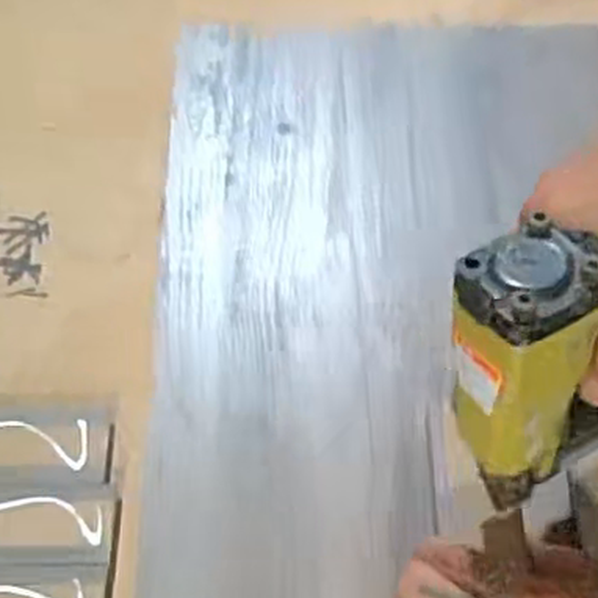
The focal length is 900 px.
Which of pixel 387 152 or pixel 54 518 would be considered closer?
pixel 54 518

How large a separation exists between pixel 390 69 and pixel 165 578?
0.330 metres

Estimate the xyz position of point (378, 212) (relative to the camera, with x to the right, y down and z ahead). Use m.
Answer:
(0.046, -0.050, 0.525)

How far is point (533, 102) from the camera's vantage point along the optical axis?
0.549m

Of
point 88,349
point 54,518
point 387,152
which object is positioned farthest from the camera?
point 387,152

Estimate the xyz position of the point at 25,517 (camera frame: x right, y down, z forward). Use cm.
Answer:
(-13.3, 10.7, 43.8)

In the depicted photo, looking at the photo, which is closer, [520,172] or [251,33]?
[520,172]

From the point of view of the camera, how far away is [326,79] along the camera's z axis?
56.2 cm

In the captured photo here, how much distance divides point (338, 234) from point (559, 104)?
0.162 m

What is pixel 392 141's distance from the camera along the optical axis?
21.40 inches

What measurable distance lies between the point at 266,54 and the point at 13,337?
0.239 meters

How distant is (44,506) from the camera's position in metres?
0.439

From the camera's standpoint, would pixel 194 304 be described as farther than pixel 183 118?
No

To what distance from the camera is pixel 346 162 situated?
53.9cm

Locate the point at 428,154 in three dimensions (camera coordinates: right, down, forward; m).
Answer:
(0.077, -0.085, 0.539)

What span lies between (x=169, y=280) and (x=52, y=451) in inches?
4.52

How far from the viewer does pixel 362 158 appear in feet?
1.771

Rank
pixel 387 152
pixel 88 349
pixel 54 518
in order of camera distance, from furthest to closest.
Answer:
pixel 387 152, pixel 88 349, pixel 54 518

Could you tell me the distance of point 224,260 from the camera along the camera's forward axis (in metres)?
0.513

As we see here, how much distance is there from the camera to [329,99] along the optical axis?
557mm

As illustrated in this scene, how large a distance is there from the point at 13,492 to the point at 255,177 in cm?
22.2

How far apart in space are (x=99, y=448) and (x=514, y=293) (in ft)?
0.831

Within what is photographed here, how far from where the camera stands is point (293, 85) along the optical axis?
1.856 ft
